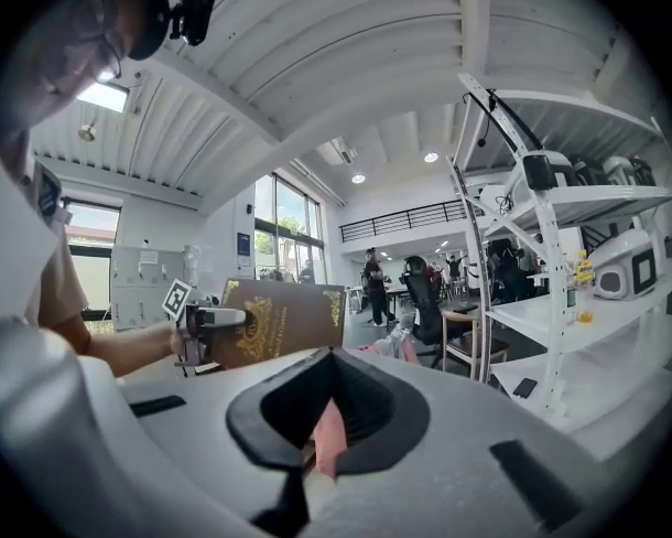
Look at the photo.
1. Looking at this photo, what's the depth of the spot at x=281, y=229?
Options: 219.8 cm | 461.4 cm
461.4 cm
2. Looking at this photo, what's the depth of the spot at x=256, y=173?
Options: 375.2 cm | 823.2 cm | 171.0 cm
171.0 cm
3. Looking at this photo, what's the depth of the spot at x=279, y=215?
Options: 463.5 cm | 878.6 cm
463.5 cm
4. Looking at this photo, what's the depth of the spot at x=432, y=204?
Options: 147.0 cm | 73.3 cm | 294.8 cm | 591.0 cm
591.0 cm
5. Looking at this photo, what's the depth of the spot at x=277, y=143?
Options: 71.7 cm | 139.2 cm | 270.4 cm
139.2 cm
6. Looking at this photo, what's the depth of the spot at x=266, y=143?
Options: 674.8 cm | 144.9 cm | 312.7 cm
144.9 cm
